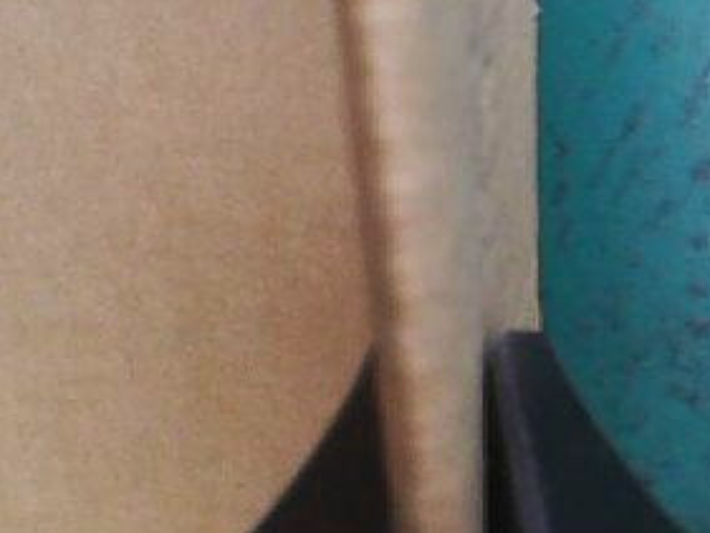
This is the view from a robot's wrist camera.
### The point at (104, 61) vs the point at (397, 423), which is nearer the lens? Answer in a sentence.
The point at (397, 423) is closer to the camera.

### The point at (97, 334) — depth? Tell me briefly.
About 8 inches.

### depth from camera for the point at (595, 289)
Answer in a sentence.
It's 8 inches away.

